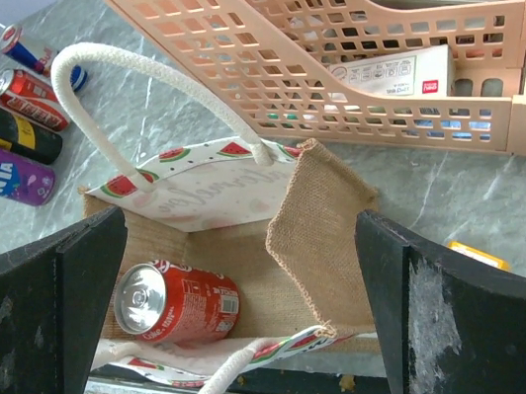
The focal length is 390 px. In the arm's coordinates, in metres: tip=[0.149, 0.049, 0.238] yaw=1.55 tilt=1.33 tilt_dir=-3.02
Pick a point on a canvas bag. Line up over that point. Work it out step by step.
Canvas bag: at (292, 263)
Spot straight below the gripper: (380, 281)
Offset right in the image: about -0.020 m
Offset up in the image: about -0.004 m
Image right, in the arm's axes = (cos(yaw), sin(yaw)) = (cos(1.55), sin(1.55)) = (0.021, 1.000)
Image up, in the arm's axes = (-sin(yaw), cos(yaw)) = (-1.000, 0.021)
Move = offset right * image right + offset up * image up = -0.020 * (0.021, 1.000) + (-0.004) * (-1.000, 0.021) = (0.004, -0.020) m
Goal = tip + move = (0.149, 0.049) + (0.004, -0.020) = (0.153, 0.029) m
Length of the move = sqrt(0.004^2 + (-0.020)^2) = 0.02040 m
Lined up already (within 0.02 m)? 0.02040 >= 0.02, so no
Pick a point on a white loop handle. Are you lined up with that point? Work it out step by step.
White loop handle: at (81, 52)
Spot straight below the gripper: (380, 281)
Offset right in the image: about -0.091 m
Offset up in the image: about 0.097 m
Image right, in the arm's axes = (cos(yaw), sin(yaw)) = (cos(1.55), sin(1.55)) = (0.021, 1.000)
Image up, in the arm's axes = (-sin(yaw), cos(yaw)) = (-1.000, 0.021)
Move = offset right * image right + offset up * image up = -0.091 * (0.021, 1.000) + 0.097 * (-1.000, 0.021) = (-0.099, -0.089) m
Goal = tip + move = (0.149, 0.049) + (-0.099, -0.089) = (0.050, -0.040) m
Length of the move = sqrt((-0.099)^2 + (-0.089)^2) = 0.133 m
Lined up (within 0.02 m)? 0.133 >= 0.02, so no
